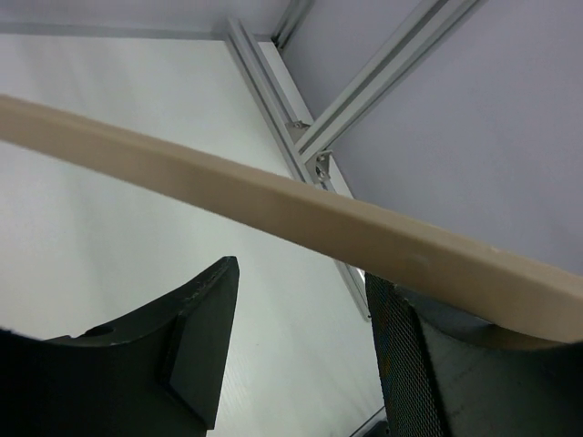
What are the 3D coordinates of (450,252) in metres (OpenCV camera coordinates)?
(0.035, 0.008, 0.079)

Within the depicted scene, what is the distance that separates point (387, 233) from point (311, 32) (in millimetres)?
753

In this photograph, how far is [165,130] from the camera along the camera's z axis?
0.546 meters

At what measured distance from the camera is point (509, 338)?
0.222 ft

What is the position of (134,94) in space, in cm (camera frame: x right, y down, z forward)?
(-24.9, -19.2, 54.3)

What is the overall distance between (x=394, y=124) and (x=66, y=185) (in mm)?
523

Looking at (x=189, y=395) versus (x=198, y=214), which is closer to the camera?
(x=189, y=395)

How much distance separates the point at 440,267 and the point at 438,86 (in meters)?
0.560

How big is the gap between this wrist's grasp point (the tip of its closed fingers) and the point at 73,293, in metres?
0.372

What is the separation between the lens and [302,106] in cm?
72.1

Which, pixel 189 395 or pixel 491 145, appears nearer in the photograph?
pixel 189 395

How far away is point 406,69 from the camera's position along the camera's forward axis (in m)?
0.437

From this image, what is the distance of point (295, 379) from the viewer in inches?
19.64

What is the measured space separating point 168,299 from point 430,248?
0.230 ft

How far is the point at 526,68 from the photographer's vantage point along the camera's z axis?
0.462 m

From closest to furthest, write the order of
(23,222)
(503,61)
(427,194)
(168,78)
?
(23,222) < (503,61) < (168,78) < (427,194)

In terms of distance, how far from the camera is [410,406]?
0.087 m

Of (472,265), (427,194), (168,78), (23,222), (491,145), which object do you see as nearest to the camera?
(472,265)

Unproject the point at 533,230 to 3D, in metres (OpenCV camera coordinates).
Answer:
(0.342, 0.017, 0.509)

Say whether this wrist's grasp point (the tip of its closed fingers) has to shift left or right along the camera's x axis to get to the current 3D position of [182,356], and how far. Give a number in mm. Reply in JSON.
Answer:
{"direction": "left", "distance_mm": 28}

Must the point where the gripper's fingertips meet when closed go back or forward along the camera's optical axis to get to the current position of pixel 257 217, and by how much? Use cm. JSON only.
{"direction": "back", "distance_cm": 5.4}

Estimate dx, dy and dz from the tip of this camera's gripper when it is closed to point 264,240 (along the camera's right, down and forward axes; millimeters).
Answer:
(-50, 15, 409)

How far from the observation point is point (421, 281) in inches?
3.36

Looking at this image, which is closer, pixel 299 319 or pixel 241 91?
pixel 299 319

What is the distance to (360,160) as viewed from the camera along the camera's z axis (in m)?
0.726

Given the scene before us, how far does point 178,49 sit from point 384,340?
648 mm

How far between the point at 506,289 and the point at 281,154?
585 mm
